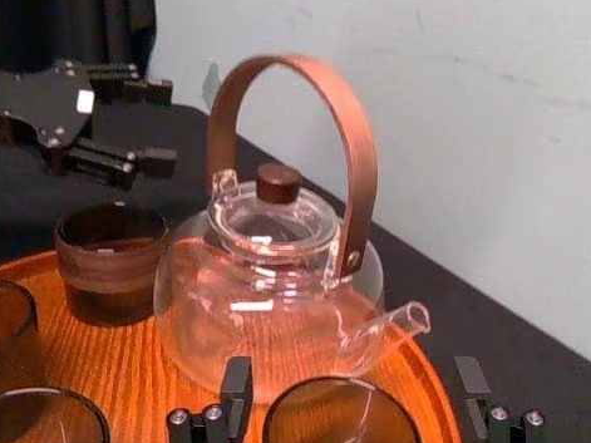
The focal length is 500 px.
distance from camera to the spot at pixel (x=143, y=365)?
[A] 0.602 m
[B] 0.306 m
B
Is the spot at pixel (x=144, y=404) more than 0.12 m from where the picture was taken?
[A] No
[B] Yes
B
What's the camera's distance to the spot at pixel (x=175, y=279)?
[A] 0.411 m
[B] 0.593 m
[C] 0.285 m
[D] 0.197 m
C
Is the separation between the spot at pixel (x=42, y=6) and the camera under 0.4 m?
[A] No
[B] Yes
A
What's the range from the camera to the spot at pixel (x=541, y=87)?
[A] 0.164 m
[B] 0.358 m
B
